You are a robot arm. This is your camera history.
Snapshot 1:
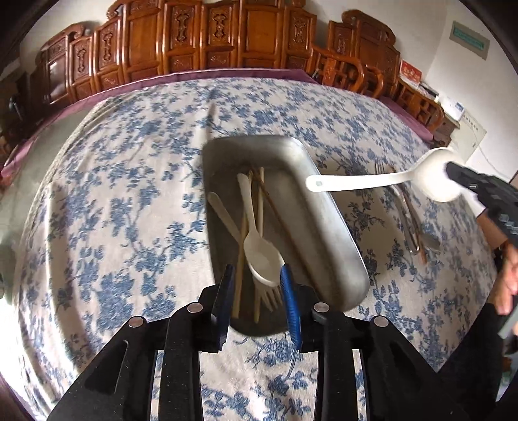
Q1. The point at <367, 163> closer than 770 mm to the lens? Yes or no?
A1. Yes

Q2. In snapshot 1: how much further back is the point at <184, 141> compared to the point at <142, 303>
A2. 135 mm

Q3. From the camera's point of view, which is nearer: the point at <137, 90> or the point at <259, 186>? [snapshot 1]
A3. The point at <259, 186>

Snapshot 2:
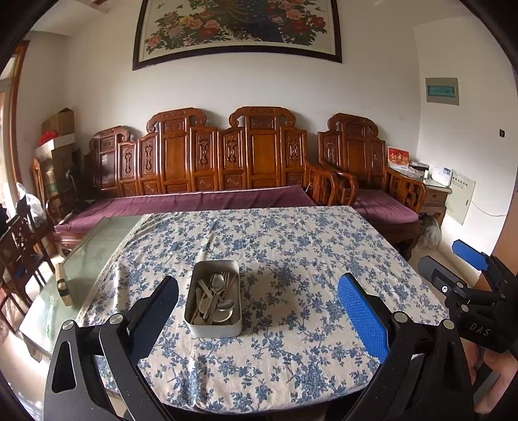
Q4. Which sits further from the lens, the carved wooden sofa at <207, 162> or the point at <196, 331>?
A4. The carved wooden sofa at <207, 162>

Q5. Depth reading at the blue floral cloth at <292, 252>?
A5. 650 mm

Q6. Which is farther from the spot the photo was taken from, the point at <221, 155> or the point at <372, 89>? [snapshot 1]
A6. The point at <372, 89>

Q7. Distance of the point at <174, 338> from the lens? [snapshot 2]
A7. 360 mm

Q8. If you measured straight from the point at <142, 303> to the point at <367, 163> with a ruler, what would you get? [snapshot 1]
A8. 404 mm

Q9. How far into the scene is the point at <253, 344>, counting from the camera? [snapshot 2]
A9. 361 mm

